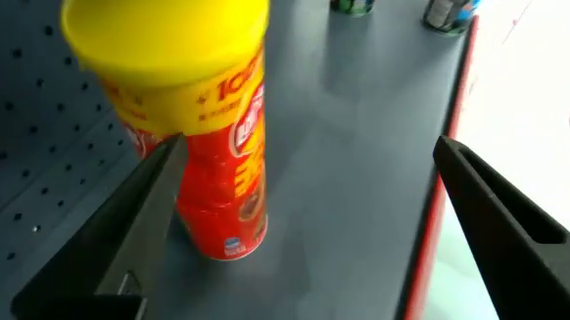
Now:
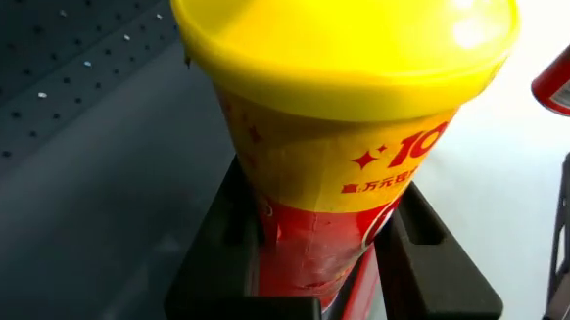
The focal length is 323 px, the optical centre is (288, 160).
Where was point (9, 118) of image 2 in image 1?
[32, 193]
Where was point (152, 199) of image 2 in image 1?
[181, 268]
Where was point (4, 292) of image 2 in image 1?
out of view
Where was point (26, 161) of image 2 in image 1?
[52, 230]
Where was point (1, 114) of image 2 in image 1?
[24, 192]
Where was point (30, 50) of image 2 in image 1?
[49, 123]
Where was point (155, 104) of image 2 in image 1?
hidden
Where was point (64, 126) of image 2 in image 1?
[86, 187]
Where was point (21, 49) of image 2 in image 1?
[39, 125]
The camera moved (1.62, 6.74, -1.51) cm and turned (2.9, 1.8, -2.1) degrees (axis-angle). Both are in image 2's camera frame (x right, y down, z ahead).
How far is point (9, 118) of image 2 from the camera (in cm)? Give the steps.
In image 1: (32, 193)
Lens distortion: small
Corrected for the turn = (32, 193) rotated by (-2.9, -1.8, 2.1) degrees = (12, 201)
Parallax in y = 201 - 118 = 83 px
Pixels from centre = 201 - 160 = 41 px
Depth = (focal length * move down - pixels from centre * move ahead) / parallax = (323 * 6.74 - 41 * (-1.51)) / 83 = (2177.02 - (-61.91)) / 83 = 2238.93 / 83 = 27.0 cm
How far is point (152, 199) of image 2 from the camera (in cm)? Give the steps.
In image 1: (181, 268)
Lens distortion: small
Corrected for the turn = (181, 268) rotated by (-2.9, -1.8, 2.1) degrees = (163, 284)
Parallax in y = 284 - 199 = 85 px
Pixels from centre = 284 - 160 = 124 px
Depth = (focal length * move down - pixels from centre * move ahead) / parallax = (323 * 6.74 - 124 * (-1.51)) / 85 = (2177.02 - (-187.24)) / 85 = 2364.26 / 85 = 27.8 cm
